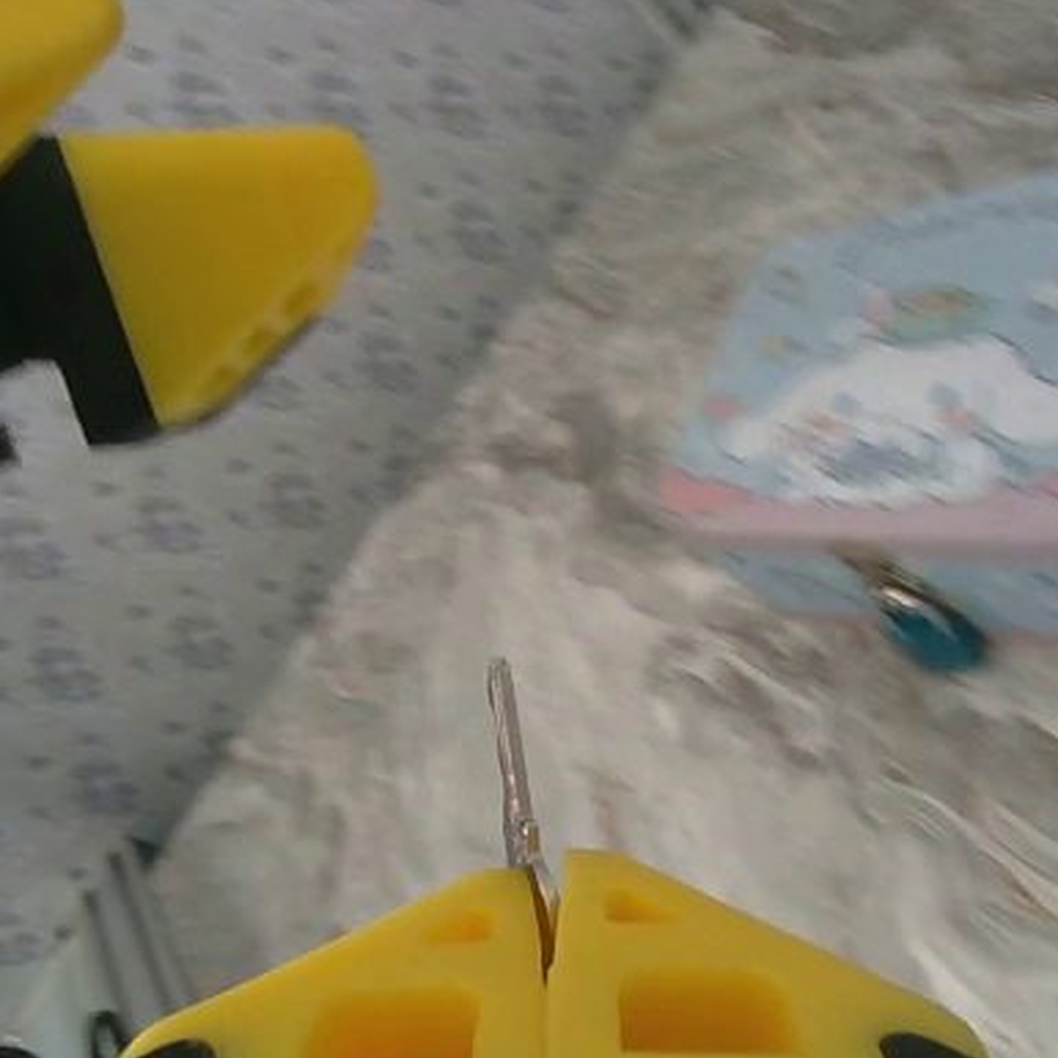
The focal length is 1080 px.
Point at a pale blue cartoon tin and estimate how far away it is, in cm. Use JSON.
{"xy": [1018, 394], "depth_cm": 29.3}
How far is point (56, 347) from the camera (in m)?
0.206
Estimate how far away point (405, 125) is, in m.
0.736
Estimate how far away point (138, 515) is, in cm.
69.5
